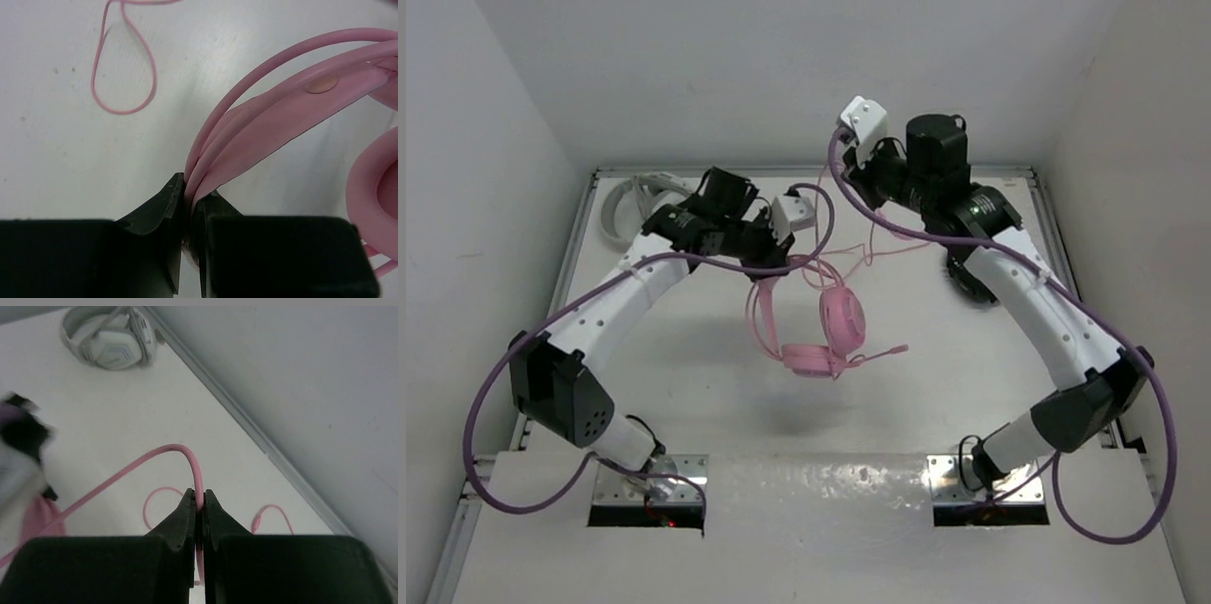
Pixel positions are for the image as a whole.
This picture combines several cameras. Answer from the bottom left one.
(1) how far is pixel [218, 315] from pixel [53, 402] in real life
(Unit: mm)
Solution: 438 mm
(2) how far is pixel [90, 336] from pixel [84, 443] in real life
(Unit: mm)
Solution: 231 mm
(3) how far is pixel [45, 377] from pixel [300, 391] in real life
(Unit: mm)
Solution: 570 mm
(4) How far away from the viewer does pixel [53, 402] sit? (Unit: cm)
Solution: 52 cm
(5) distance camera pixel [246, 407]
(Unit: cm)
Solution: 68 cm
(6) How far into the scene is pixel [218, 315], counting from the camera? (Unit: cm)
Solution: 60 cm
